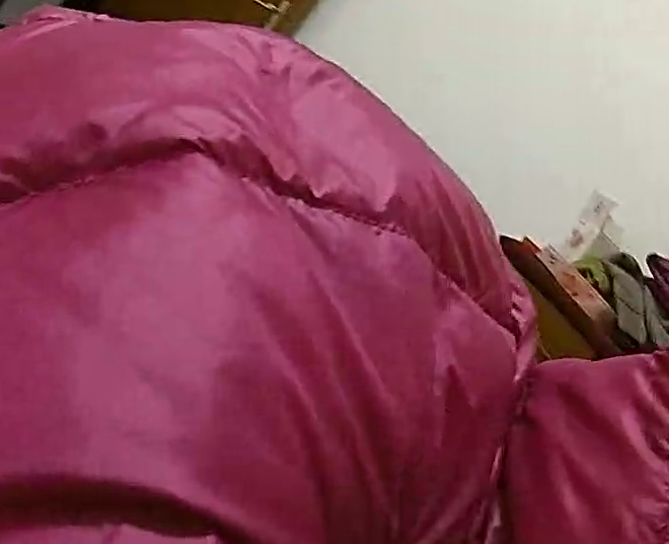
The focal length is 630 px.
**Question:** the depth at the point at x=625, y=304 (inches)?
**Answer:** The point at x=625, y=304 sits about 50.6 inches away.

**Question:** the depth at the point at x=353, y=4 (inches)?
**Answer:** The point at x=353, y=4 sits about 83.7 inches away.

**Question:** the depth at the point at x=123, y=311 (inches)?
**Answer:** The point at x=123, y=311 sits about 2.9 inches away.

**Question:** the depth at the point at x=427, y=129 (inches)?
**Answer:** The point at x=427, y=129 sits about 77.8 inches away.

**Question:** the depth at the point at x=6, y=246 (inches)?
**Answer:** The point at x=6, y=246 sits about 3.1 inches away.

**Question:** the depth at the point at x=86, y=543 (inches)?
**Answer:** The point at x=86, y=543 sits about 2.3 inches away.

